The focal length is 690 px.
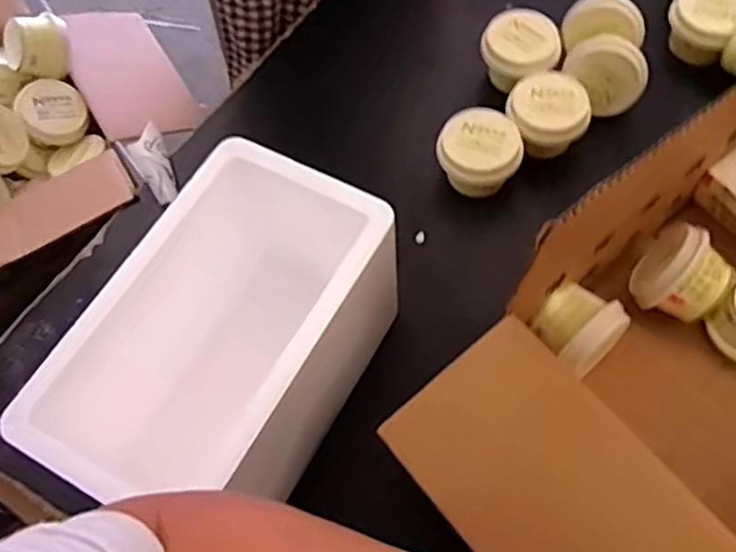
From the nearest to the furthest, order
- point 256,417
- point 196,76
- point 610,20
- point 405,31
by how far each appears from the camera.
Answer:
point 256,417 < point 610,20 < point 405,31 < point 196,76

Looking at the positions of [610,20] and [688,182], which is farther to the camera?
[610,20]

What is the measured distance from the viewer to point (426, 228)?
728 mm

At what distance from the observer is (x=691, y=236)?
0.608 meters

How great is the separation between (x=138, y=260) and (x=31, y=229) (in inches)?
11.76

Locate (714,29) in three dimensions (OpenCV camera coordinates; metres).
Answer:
(0.382, -0.271, 0.757)

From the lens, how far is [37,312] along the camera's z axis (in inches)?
28.68

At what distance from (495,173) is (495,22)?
191 millimetres

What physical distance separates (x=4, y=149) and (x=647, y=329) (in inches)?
30.02

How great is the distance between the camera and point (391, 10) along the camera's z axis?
1.144 meters

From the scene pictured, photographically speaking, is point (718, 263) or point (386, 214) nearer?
point (386, 214)

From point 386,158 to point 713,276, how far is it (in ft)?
2.502

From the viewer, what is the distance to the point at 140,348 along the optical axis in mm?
574

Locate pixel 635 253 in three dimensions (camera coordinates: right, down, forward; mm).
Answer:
(264, -22, 678)

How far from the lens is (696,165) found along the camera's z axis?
62.3cm

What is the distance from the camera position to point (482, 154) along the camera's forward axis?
2.336ft

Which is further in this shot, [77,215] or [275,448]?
[77,215]

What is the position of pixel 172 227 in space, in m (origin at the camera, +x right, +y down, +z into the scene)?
(-0.151, -0.038, 0.543)

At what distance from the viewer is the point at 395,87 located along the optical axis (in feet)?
4.041

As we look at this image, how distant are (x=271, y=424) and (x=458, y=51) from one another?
33.74 inches

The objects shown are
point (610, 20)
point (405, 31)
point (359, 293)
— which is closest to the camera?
point (359, 293)

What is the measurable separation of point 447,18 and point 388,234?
717 millimetres

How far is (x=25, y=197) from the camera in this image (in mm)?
843
